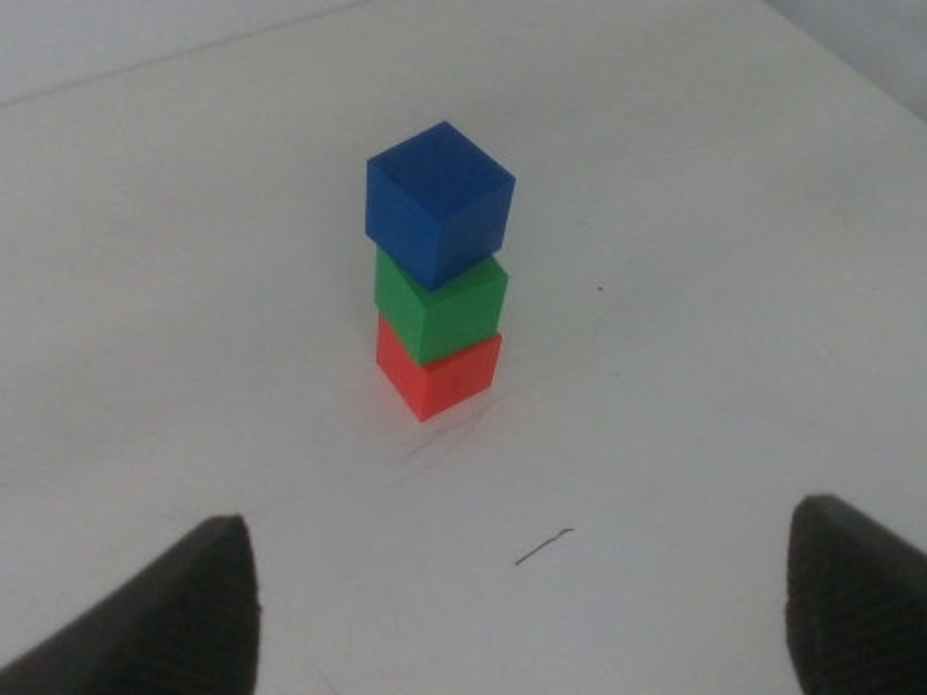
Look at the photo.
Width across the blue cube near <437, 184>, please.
2.9 inches.
